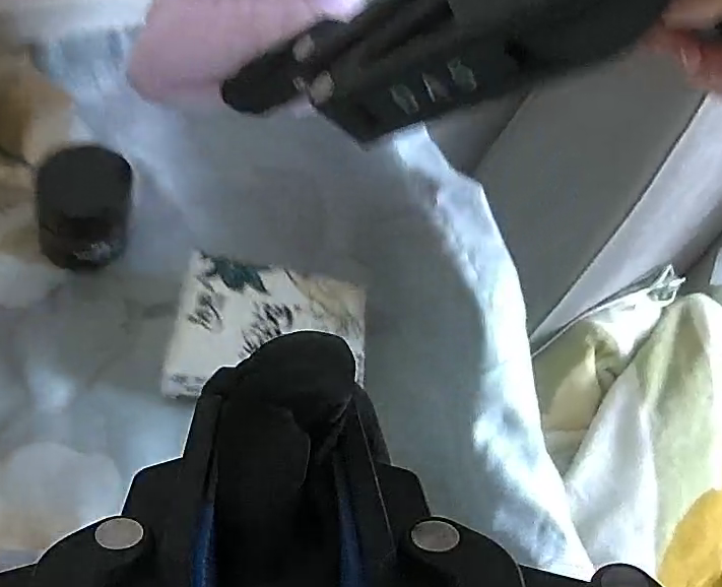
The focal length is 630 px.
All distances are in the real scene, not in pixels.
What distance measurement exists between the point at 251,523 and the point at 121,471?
0.098 meters

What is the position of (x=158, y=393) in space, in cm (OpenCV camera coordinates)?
(-6.4, 3.3, 19.2)

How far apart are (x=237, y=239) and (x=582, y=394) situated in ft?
1.044

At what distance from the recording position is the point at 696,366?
0.447 m

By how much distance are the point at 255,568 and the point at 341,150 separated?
17.3cm

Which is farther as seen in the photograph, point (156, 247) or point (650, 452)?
point (650, 452)

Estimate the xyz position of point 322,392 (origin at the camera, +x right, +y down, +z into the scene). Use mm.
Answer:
(-7, 17, 109)

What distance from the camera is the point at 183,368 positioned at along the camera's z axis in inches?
7.05

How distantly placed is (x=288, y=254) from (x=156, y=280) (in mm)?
53

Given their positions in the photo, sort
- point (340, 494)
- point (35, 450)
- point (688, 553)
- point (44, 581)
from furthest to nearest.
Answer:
point (688, 553)
point (35, 450)
point (340, 494)
point (44, 581)

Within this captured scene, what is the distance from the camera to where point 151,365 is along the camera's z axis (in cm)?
19.6

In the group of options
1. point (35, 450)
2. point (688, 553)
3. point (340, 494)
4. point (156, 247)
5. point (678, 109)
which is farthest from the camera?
point (688, 553)

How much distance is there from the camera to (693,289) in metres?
0.523

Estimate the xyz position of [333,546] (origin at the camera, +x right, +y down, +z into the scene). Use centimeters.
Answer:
(-0.4, 4.2, 9.8)

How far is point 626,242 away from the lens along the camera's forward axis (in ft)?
1.295

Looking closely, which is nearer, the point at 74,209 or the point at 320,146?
the point at 74,209

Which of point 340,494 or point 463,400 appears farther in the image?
point 463,400

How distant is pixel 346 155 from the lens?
0.766 feet

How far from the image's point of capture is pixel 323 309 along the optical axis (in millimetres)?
207

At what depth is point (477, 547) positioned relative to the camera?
7.7cm

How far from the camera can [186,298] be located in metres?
0.190

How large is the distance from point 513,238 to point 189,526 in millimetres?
385

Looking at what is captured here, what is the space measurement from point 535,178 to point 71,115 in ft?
0.959
